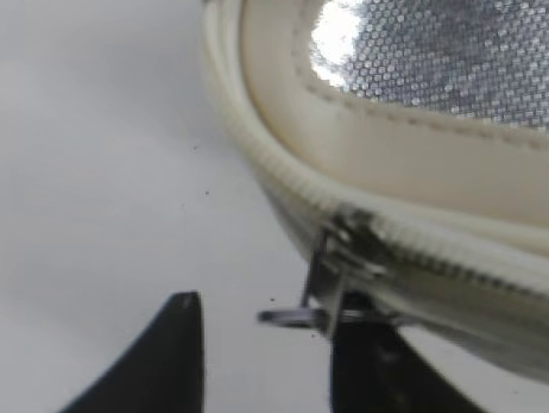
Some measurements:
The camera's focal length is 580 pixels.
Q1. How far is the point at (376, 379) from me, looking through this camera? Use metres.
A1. 0.086 metres

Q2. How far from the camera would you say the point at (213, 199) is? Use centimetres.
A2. 23.3 centimetres

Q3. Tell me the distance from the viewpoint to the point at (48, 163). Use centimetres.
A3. 25.9 centimetres

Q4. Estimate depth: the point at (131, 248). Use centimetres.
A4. 23.8 centimetres

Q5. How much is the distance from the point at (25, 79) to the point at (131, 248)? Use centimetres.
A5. 10.4 centimetres

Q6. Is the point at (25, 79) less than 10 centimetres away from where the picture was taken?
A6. No

